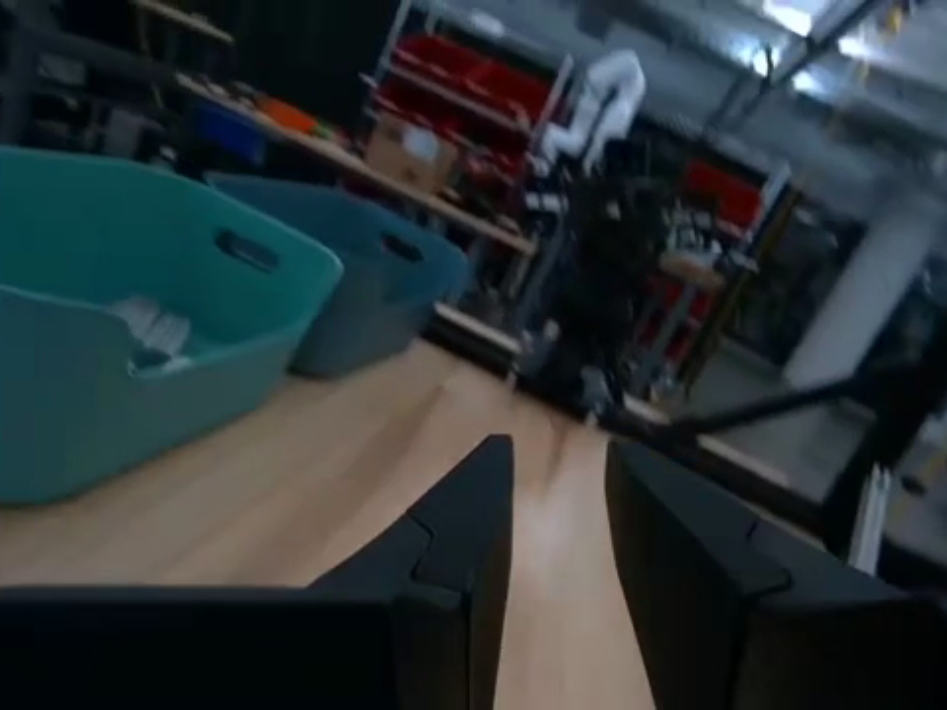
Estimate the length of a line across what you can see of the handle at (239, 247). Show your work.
Real size ≈ 5.4 cm
Edges: (218, 236), (276, 266)
Size in pixels = sqrt((276 - 218)^2 + (266 - 236)^2) = 65 px
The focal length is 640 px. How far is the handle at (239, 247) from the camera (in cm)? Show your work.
Depth = focal length * real size / size in pixels = 640 * 5.4 / 65 = 53.2 cm
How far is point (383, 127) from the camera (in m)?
2.75
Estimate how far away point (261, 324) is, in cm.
50.3
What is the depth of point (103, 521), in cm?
31.7
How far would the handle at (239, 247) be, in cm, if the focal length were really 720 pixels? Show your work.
Depth = focal length * real size / size in pixels = 720 * 5.4 / 65 = 59.8 cm
